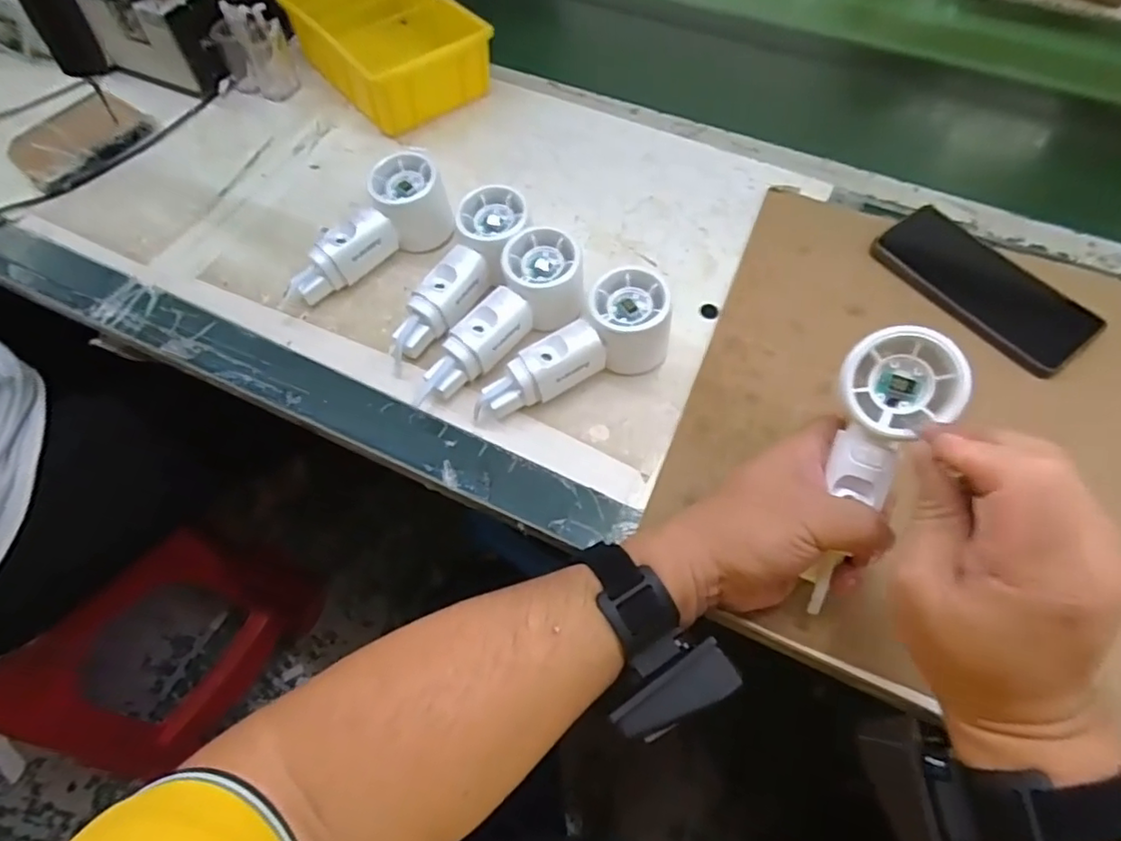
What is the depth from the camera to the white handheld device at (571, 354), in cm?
43.7
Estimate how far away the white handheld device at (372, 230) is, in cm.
49.7
